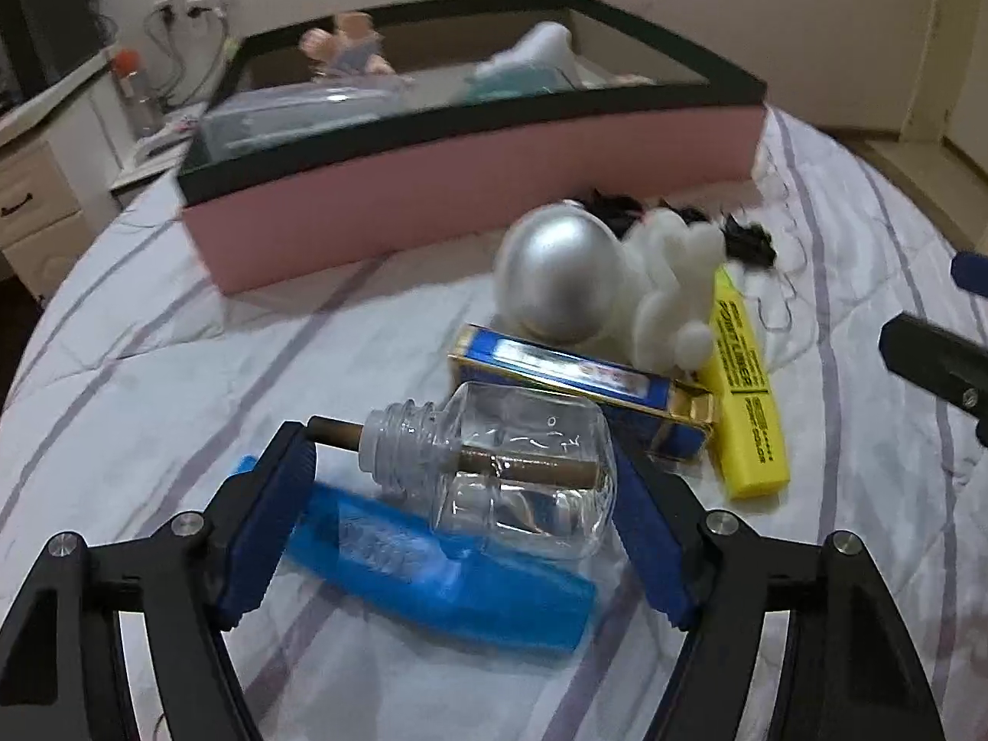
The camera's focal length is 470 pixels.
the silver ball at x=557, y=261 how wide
40 mm
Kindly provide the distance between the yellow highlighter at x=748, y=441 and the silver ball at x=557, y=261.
79 mm
